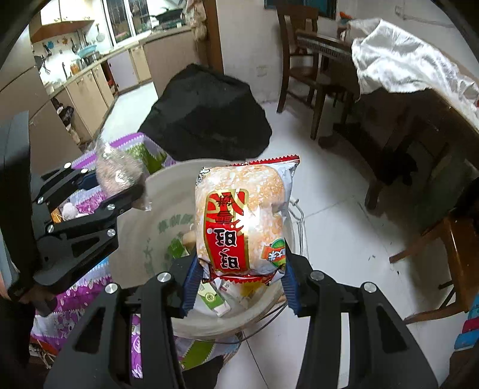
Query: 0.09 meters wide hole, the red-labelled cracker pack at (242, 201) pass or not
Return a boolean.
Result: true
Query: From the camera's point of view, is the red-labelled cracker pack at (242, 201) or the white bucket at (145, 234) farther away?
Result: The white bucket is the farther one.
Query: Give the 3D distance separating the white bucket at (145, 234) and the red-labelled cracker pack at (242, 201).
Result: Straight line: 25.4 centimeters.
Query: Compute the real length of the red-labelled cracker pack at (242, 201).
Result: Roughly 7.1 centimeters at its longest.
